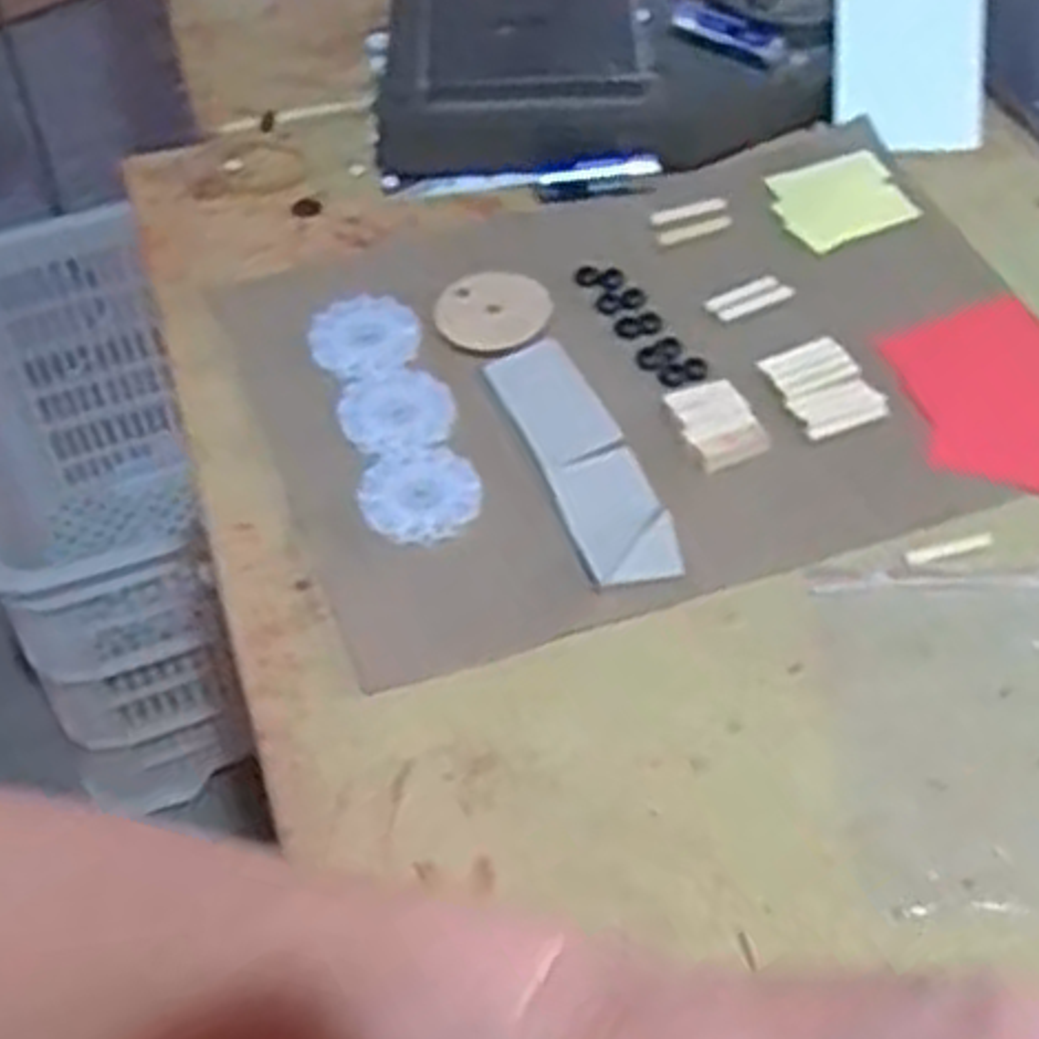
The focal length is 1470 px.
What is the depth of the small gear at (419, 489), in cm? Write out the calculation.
Opposite edges: (355, 494), (483, 494)
Real size ≈ 4.2 cm
Size in pixels = 483 - 355 = 128 px
Depth = focal length · real size / size in pixels = 1470 · 4.2 / 128 = 48.2 cm
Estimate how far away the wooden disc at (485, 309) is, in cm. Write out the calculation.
Opposite edges: (432, 310), (554, 310)
Real size ≈ 4.5 cm
Size in pixels = 554 - 432 = 122 px
Depth = focal length · real size / size in pixels = 1470 · 4.5 / 122 = 54.2 cm
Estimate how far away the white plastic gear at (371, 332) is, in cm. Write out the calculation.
Opposite edges: (306, 337), (422, 337)
Real size ≈ 4.2 cm
Size in pixels = 422 - 306 = 116 px
Depth = focal length · real size / size in pixels = 1470 · 4.2 / 116 = 53.2 cm
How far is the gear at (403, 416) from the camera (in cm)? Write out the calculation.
Opposite edges: (335, 411), (456, 411)
Real size ≈ 4.2 cm
Size in pixels = 456 - 335 = 121 px
Depth = focal length · real size / size in pixels = 1470 · 4.2 / 121 = 51.0 cm
